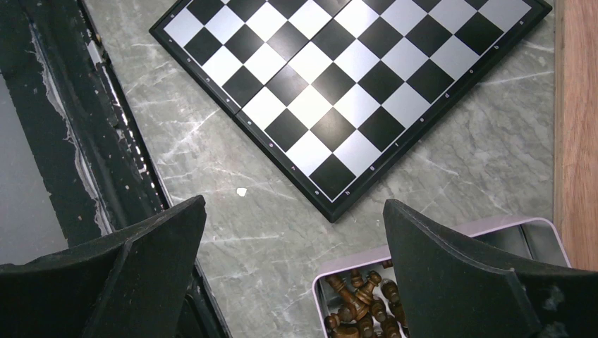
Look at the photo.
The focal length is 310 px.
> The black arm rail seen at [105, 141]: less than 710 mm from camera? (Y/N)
Y.
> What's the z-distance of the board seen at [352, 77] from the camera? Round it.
About 29 cm.
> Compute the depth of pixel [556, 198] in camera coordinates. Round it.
About 27 cm.
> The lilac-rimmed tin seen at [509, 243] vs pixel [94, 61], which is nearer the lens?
The lilac-rimmed tin seen at [509, 243].
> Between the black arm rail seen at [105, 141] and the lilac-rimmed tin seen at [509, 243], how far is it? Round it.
About 42 cm.
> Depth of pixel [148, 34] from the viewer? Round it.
About 35 cm.
